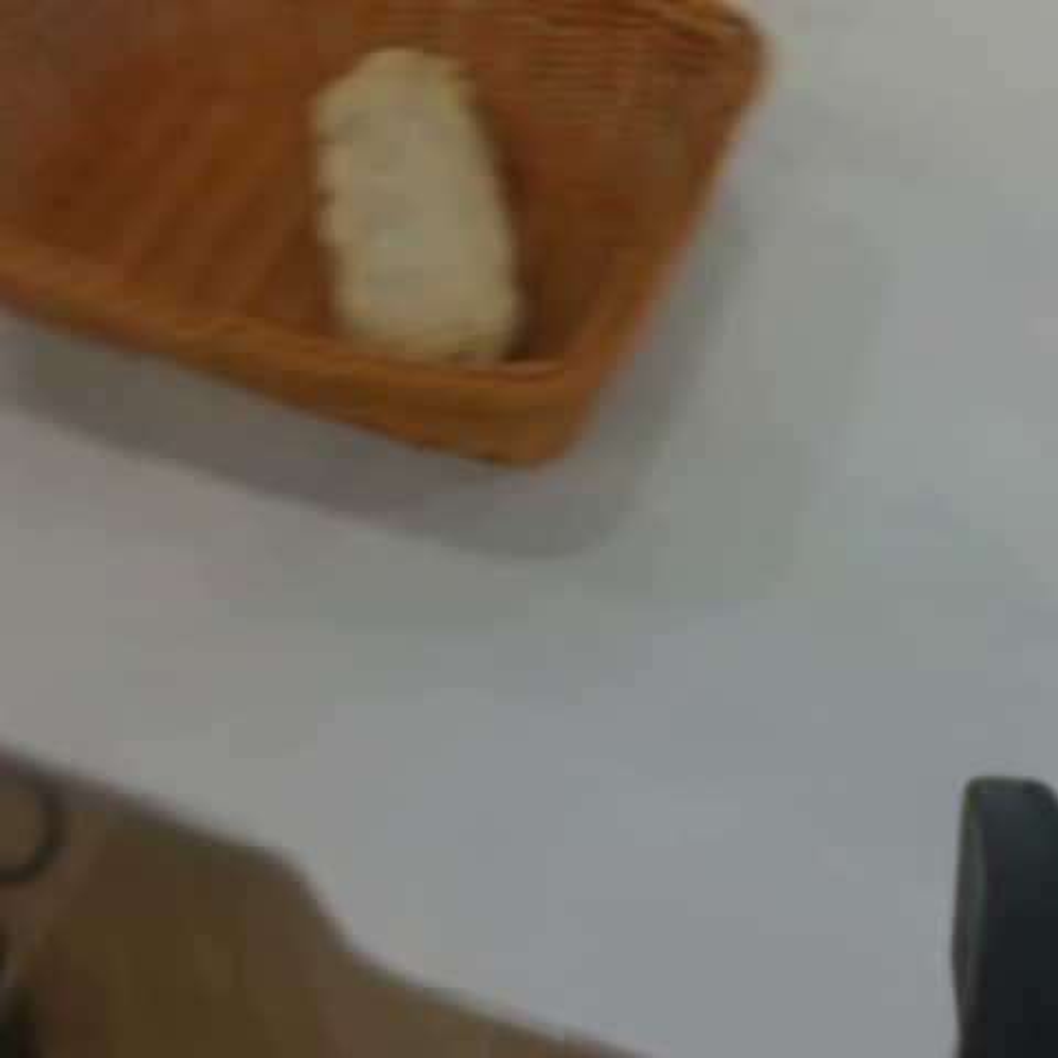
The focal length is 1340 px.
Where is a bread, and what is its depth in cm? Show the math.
Position in the image: (413, 219)
Edges: (321, 229), (500, 194)
Span in pixels = √((500 - 321)² + (229 - 194)²) = 182 px
Real span ≈ 6.5 cm
Distance = focal length × real span / span in pixels = 1340 × 6.5 / 182 = 47.9 cm
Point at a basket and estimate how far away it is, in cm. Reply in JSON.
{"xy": [155, 115], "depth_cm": 55.2}
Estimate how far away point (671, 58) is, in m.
0.51
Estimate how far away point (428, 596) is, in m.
0.46
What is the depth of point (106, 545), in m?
0.46
